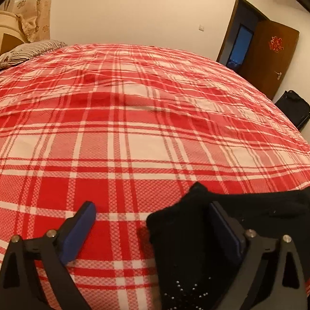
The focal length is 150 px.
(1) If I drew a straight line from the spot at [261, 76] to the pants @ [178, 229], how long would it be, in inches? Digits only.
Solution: 118.1
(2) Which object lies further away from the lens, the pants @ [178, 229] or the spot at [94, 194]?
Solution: spot at [94, 194]
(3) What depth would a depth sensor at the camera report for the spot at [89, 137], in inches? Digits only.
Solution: 6.4
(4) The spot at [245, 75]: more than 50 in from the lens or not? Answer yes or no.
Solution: Yes
